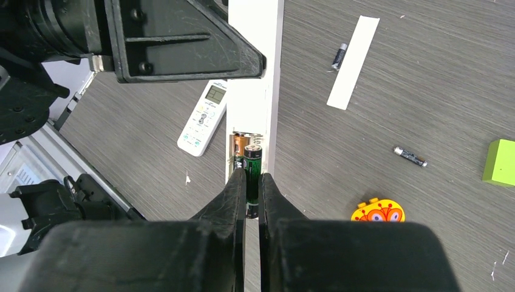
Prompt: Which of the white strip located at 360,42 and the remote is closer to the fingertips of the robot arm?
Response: The remote.

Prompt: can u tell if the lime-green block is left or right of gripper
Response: Right.

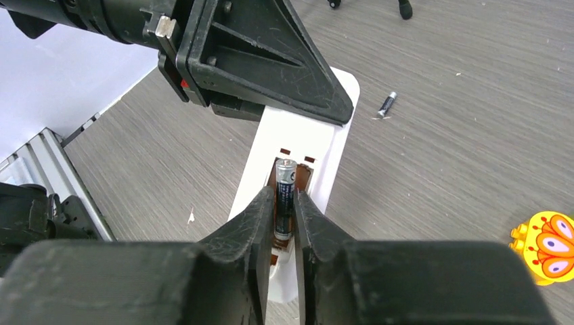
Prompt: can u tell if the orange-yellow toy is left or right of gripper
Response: Right.

